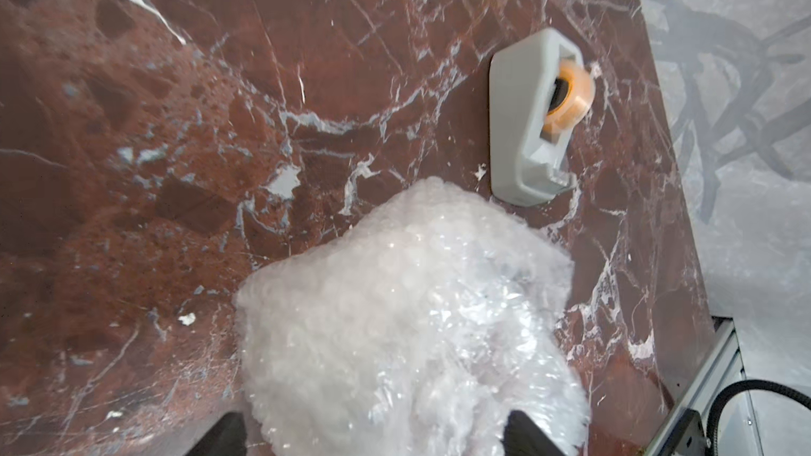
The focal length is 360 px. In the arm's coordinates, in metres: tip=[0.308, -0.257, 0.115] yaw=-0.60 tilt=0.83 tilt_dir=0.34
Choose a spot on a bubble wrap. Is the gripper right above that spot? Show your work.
Bubble wrap: at (399, 343)
Going straight down, the gripper lands at: (347, 413)
Offset right in the picture ~ 0.017 m
Offset up in the picture ~ 0.018 m
Picture right, in the arm's axes = (cos(yaw), sin(yaw)) = (cos(-0.60), sin(-0.60)) = (0.825, -0.565)
Picture up, in the arm's axes = (-sin(yaw), cos(yaw)) = (0.565, 0.825)
Move = offset right * picture right + offset up * picture up = 0.017 * (0.825, -0.565) + 0.018 * (0.565, 0.825) = (0.024, 0.005) m
New position = tip + move = (0.308, -0.257) + (0.024, 0.005) = (0.332, -0.252) m
Distance to move = sqrt(0.024**2 + 0.005**2) = 0.025 m
Lined up (within 0.02 m)? 0.025 >= 0.02, so no
